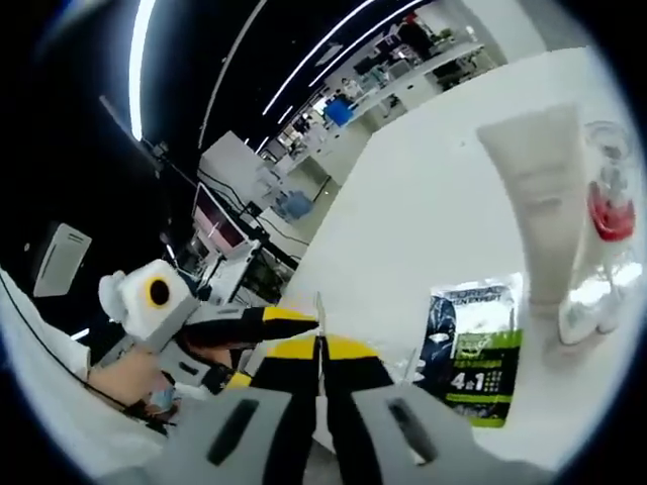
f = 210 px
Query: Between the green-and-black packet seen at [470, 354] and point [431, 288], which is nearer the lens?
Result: It's the green-and-black packet seen at [470, 354].
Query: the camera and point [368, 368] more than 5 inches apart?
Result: no
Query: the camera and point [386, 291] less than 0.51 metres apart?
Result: yes
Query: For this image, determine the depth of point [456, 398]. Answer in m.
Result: It's 0.127 metres away.
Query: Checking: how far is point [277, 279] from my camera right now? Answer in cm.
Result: It's roughly 225.4 centimetres from the lens.
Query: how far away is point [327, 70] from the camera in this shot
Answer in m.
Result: It's roughly 3.942 metres from the lens.
